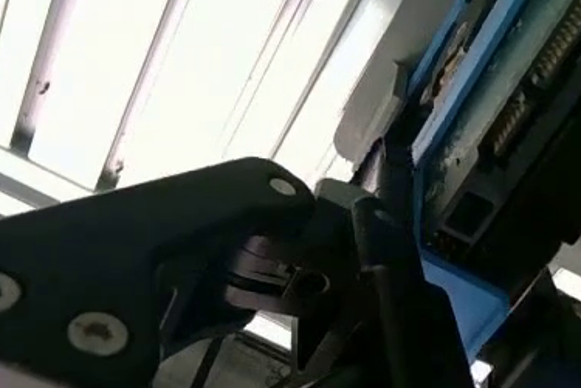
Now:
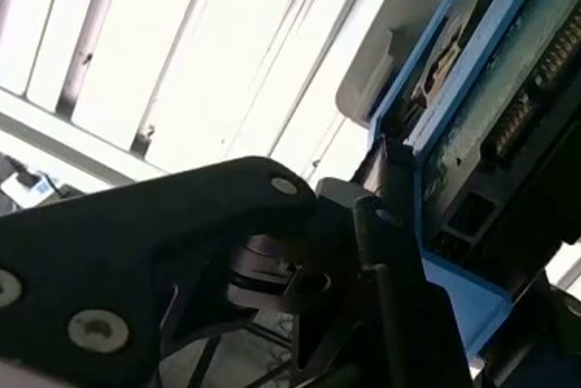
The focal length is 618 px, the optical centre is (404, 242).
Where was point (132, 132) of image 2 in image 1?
[98, 169]
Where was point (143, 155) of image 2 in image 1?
hidden
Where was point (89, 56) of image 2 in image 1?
[46, 85]
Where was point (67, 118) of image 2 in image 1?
[24, 154]
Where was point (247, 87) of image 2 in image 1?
[228, 119]
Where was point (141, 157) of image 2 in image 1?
hidden
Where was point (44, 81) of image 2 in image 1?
out of view
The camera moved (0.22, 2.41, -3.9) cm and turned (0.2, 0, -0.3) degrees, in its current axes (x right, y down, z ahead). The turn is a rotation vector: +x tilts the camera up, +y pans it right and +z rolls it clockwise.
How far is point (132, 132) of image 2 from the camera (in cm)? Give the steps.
In image 1: (98, 169)
Lens distortion: small
Without the rotation = (98, 169) rotated by (-0.2, 0, 0.3) degrees = (99, 170)
Disparity in y = 170 - 132 = 38 px
Pixels from centre = 170 - 242 = -72 px
Depth = (focal length * move down - pixels from centre * move ahead) / disparity = (618 * 2.41 - (-72) * (-3.9)) / 38 = (1489.38 - 280.8) / 38 = 1208.58 / 38 = 31.8 cm
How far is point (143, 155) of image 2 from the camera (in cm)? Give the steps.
In image 1: hidden, so can't triangulate
Depth ≈ 32.7 cm
